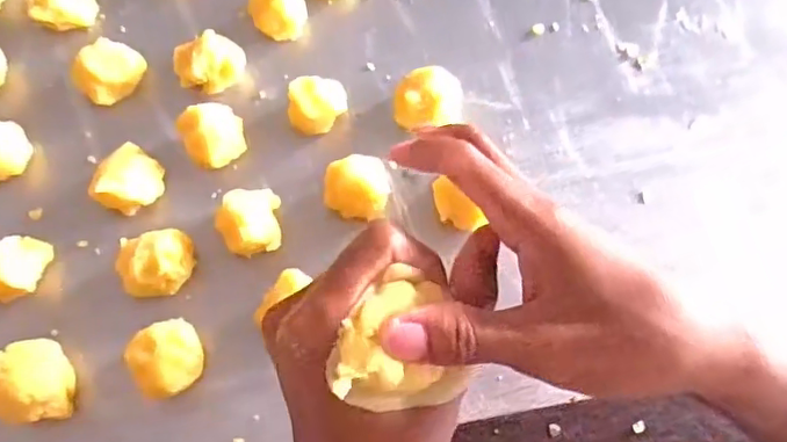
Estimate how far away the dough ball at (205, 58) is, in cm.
37.0
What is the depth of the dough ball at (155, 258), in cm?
32.0
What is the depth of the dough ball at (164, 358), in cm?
30.2
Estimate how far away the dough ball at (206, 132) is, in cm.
35.2
